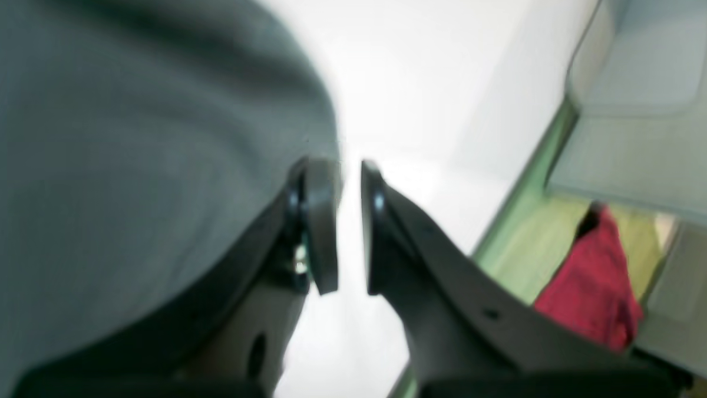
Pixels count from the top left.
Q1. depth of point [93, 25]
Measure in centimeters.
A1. 12.6

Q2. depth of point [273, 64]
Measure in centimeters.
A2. 16.9

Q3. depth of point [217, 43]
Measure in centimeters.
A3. 15.2

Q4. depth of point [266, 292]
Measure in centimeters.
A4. 7.3

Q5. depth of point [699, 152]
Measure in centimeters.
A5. 29.1

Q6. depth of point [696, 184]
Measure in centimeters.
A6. 28.3

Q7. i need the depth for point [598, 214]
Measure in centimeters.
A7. 45.7

